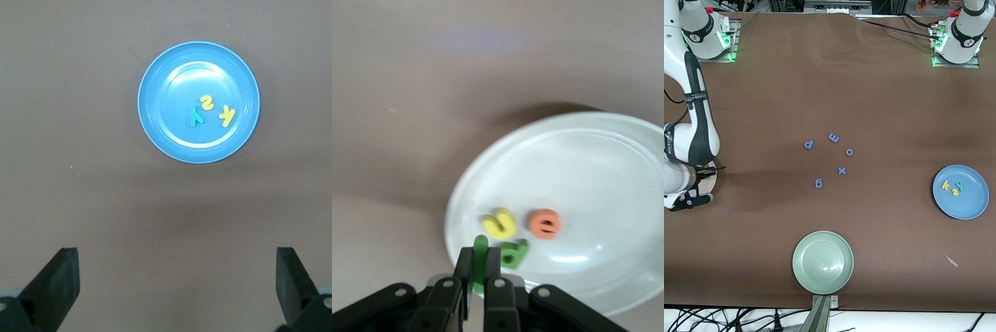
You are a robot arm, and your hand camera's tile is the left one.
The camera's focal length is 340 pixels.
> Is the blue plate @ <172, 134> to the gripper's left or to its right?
left
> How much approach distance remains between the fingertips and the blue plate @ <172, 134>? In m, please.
~0.402 m
